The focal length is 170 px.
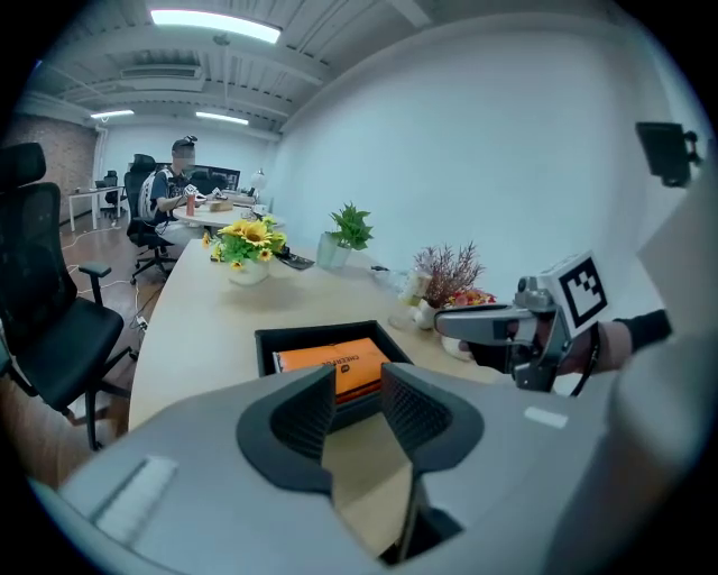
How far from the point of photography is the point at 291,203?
249.5cm

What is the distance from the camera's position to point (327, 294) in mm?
532

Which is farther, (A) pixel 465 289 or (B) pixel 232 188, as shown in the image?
(B) pixel 232 188

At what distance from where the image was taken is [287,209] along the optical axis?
2609 mm

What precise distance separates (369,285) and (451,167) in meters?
0.79

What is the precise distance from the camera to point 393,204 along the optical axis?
105.8 cm

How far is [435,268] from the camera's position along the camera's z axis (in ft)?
1.42

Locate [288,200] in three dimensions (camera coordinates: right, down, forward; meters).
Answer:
(-1.173, -1.422, 2.575)

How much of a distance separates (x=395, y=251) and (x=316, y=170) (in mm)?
1658

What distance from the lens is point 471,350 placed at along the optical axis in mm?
187

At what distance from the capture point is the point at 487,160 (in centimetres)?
59.5

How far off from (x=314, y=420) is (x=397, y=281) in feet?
2.33

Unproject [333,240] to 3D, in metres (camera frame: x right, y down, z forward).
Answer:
(-0.103, -0.183, 0.695)

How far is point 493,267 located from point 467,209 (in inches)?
12.36

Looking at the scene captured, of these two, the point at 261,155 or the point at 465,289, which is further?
the point at 261,155

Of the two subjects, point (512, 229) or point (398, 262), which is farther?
point (398, 262)

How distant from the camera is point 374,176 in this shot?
1175mm
